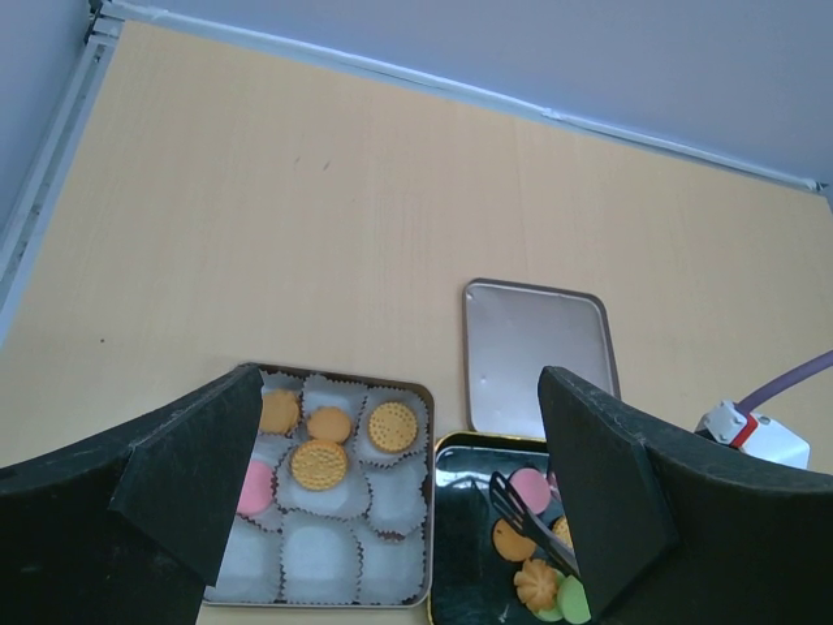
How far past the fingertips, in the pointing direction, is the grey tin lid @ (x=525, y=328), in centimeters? 27.4
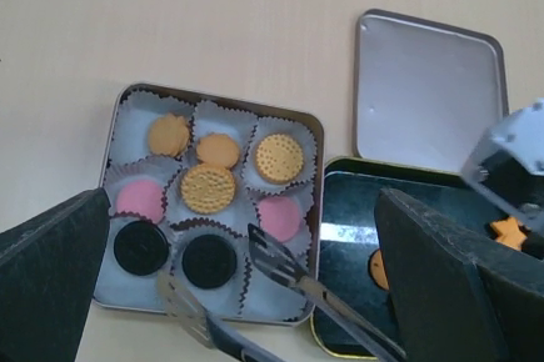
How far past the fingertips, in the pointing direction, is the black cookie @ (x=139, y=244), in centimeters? 10.8
